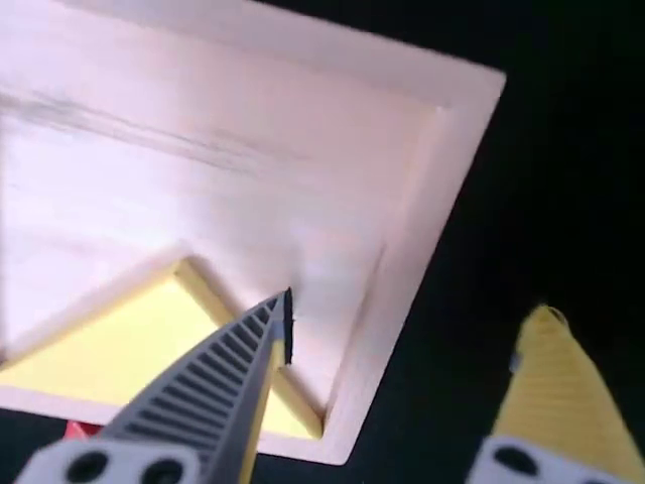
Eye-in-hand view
the flat yellow triangle seen at (131, 342) compared to the square wooden tray seen at (454, 131), nearer	The square wooden tray.
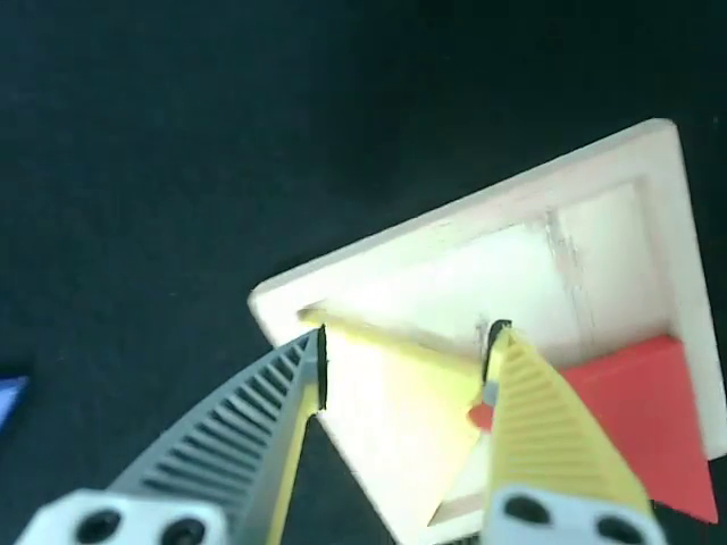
the wooden tray seen at (454, 216) compared to pixel (222, 483), nearer	Pixel (222, 483).
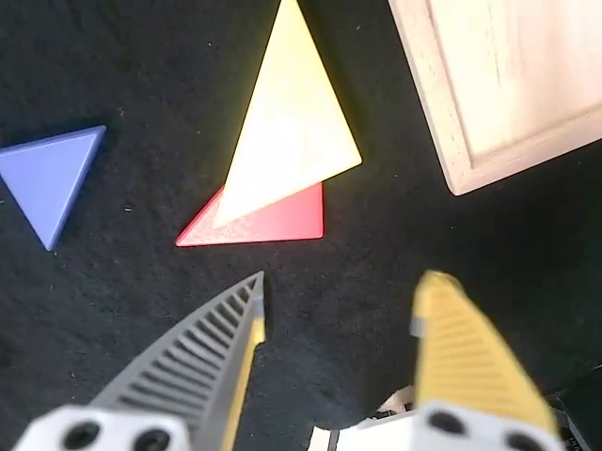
pixel (505, 333) compared to pixel (343, 101), nearer	Pixel (343, 101).
